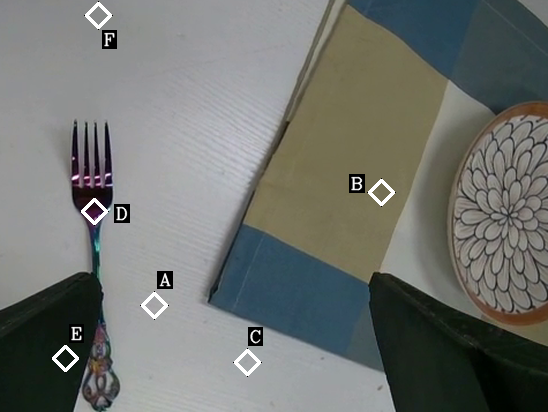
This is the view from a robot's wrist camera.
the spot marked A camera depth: 32 centimeters
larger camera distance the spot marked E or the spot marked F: the spot marked F
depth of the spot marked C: 35 centimeters
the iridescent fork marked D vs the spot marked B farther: the spot marked B
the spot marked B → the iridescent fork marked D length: 23 centimeters
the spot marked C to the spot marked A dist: 9 centimeters
